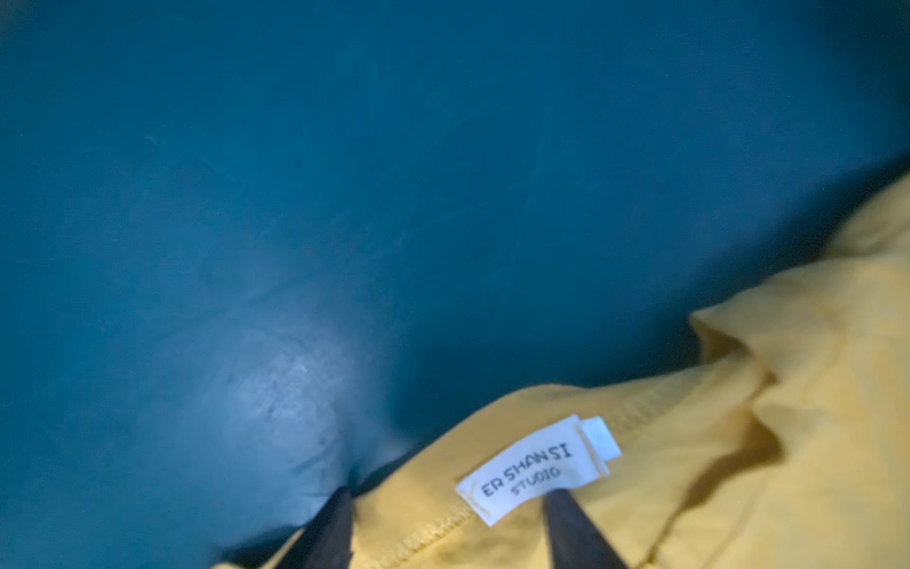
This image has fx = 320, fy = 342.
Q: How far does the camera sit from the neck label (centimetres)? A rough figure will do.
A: about 8 cm
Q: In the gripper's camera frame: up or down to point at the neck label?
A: up
